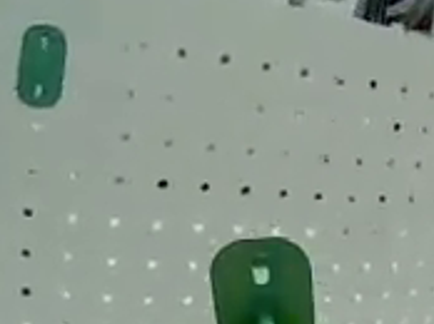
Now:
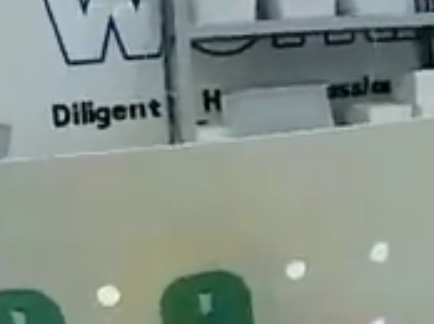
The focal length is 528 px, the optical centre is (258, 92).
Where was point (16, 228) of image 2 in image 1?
out of view
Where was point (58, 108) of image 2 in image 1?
hidden
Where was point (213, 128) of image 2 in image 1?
hidden
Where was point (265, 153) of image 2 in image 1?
out of view
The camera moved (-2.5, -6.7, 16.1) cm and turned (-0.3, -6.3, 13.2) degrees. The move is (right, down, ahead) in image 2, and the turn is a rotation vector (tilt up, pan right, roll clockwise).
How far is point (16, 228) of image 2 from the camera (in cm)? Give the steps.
In image 1: out of view, so can't triangulate
Depth ≈ 12.1 cm
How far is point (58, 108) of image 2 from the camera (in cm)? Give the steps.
In image 1: hidden, so can't triangulate
Depth ≈ 240.4 cm
